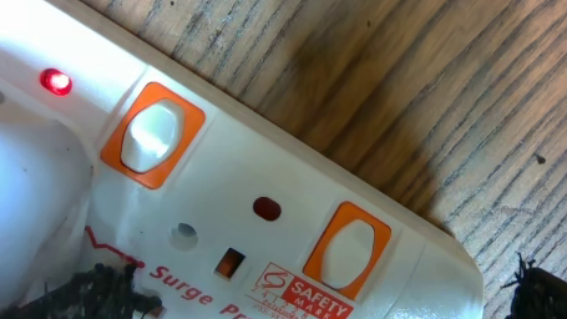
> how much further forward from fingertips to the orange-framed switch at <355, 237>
1.1 centimetres
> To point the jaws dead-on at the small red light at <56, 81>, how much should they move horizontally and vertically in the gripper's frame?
left 6.0 centimetres; up 4.6 centimetres
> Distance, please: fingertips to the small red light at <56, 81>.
7.7 centimetres
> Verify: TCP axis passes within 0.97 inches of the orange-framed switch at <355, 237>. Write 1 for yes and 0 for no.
1
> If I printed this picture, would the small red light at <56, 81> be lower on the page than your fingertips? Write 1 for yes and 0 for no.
0
